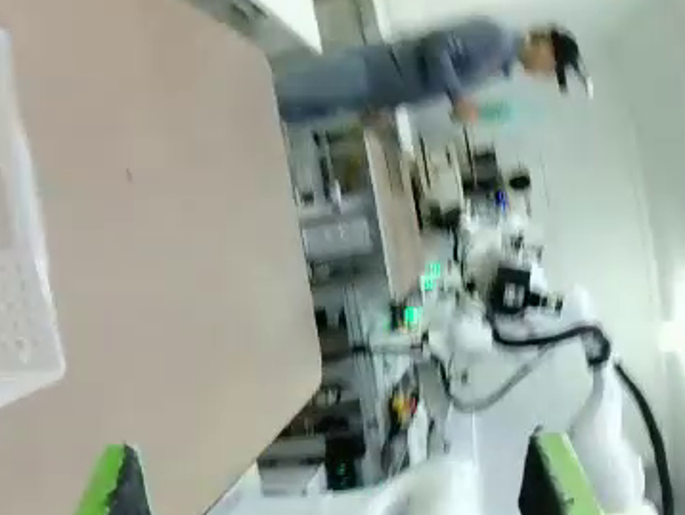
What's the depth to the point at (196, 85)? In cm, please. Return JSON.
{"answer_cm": 82.5}
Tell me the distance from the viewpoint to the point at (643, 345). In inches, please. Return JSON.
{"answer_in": 177.1}
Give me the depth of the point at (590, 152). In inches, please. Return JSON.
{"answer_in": 172.6}
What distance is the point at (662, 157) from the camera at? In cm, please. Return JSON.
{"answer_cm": 406.1}
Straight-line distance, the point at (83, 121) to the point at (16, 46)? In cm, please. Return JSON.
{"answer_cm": 10.2}
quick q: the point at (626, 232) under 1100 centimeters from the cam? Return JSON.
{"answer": true}
